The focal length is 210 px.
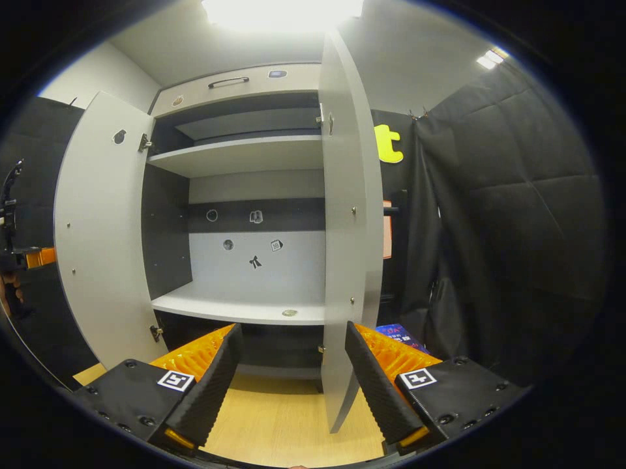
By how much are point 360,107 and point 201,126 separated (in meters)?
0.639

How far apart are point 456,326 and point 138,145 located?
1.427m

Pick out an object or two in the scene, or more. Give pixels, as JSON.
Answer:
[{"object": "wooden floor", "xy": [279, 423]}]

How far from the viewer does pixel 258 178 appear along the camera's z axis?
0.712m

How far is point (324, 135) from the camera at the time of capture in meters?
0.379

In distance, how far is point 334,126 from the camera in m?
0.268

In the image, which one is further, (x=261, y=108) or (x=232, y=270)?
(x=232, y=270)

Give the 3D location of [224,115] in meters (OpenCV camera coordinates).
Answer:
(-0.259, -0.418, 0.508)

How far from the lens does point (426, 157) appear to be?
983mm

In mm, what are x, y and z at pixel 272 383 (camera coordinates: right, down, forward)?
(-113, 536, 499)

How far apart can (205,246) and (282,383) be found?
0.615m

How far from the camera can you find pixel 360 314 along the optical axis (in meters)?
0.174

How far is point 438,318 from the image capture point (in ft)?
2.813

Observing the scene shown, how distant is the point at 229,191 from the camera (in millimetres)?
709

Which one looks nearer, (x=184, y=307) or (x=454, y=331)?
(x=184, y=307)

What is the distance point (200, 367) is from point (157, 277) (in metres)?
0.575

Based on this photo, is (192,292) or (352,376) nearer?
(352,376)

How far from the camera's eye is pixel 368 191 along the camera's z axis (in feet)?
0.541
